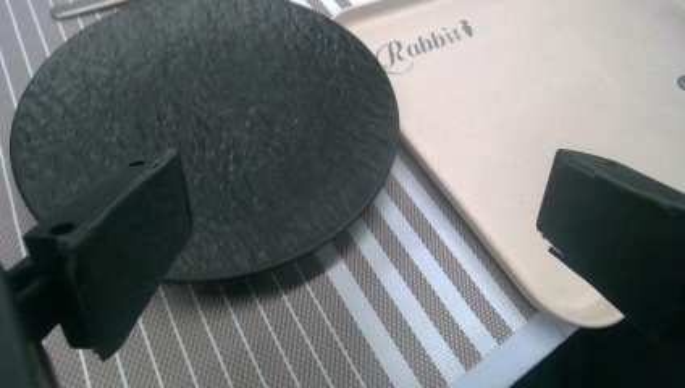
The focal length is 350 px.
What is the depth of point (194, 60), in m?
0.229
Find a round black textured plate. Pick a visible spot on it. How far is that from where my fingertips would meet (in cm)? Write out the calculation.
Where the fingertips would meet: at (358, 178), depth ≈ 10.8 cm
Round black textured plate: at (235, 81), depth ≈ 22.6 cm
Ahead = object depth - fingertip depth = 22.6 - 10.8 = 11.8 cm
Right of the fingertips ≈ -7.4 cm
Down from the fingertips ≈ -6.8 cm
Distance = √(ahead² + right² + down²) = √(11.8² + (-7.4)² + (-6.8)²) = 15.5 cm
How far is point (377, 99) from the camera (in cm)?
21.9
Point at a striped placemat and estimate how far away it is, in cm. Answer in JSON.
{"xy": [388, 311], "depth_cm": 17.8}
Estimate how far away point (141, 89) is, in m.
0.213
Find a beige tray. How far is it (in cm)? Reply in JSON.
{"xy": [564, 71], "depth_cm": 28.0}
